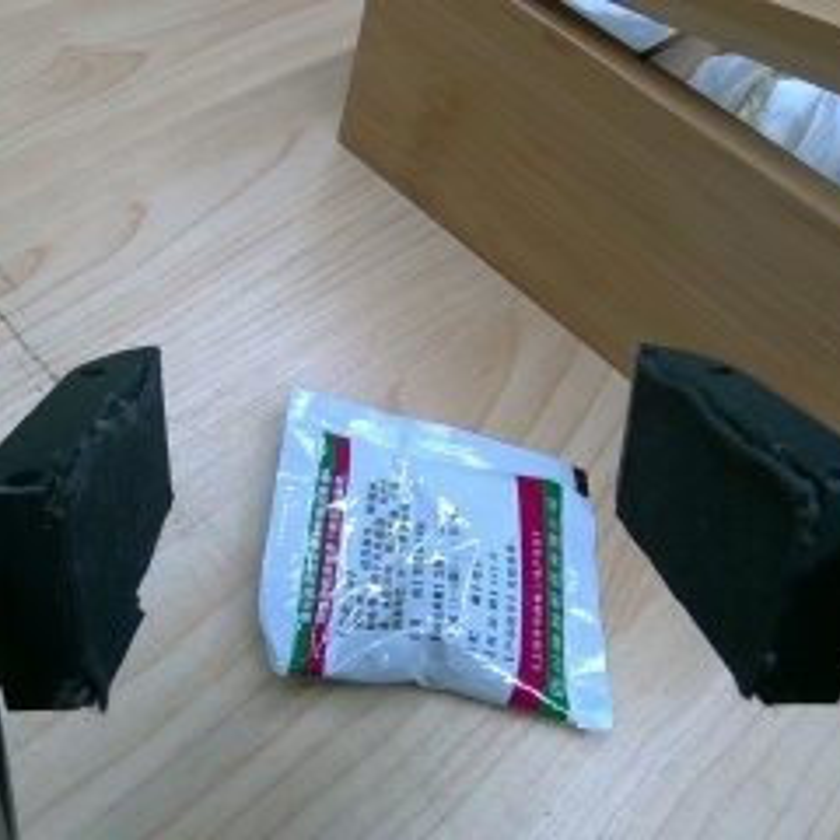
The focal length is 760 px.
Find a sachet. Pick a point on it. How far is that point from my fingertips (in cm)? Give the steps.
Where the fingertips would meet: pixel (379, 387), depth ≈ 10.8 cm
Sachet: pixel (428, 561), depth ≈ 17.3 cm
Ahead = object depth - fingertip depth = 17.3 - 10.8 = 6.5 cm
Right of the fingertips ≈ 1.4 cm
Down from the fingertips ≈ 3.7 cm
Straight-line distance = √(ahead² + right² + down²) = √(6.5² + 1.4² + 3.7²) = 7.6 cm
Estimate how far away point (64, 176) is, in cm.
23.2
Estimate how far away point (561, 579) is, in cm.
18.0
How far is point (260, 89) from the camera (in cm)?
26.9
